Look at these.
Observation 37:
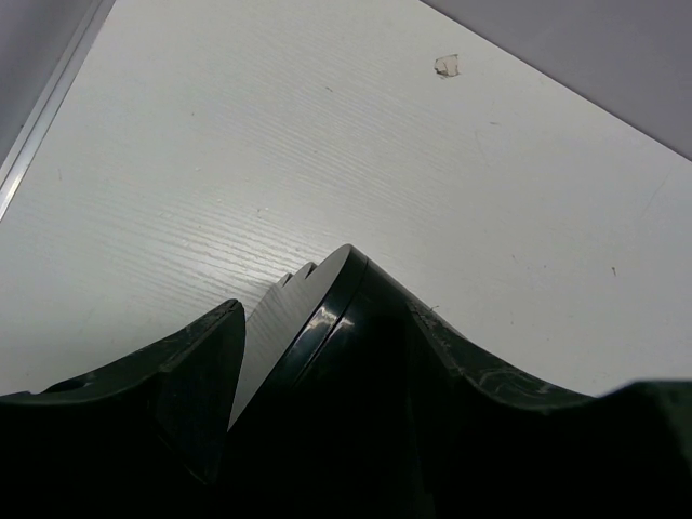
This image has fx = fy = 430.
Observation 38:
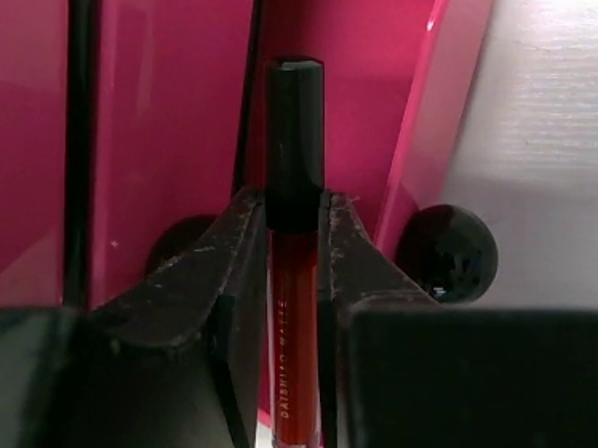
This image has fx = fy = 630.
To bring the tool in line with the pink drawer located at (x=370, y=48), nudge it right.
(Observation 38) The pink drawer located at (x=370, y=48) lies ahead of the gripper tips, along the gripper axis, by 2.8 inches.
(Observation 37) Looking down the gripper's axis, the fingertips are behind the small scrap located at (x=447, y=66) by 12.3 inches.
